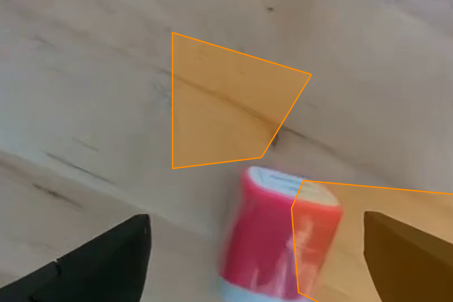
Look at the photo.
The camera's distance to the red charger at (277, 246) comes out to 10.3 centimetres.
